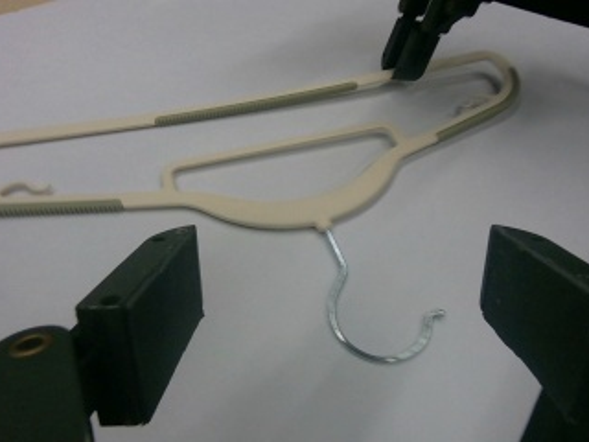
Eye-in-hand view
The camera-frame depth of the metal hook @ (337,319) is 18.6 cm.
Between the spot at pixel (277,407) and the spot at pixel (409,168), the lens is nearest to the spot at pixel (277,407).
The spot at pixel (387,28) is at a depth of 39.5 cm.
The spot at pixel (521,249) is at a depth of 8.5 cm.
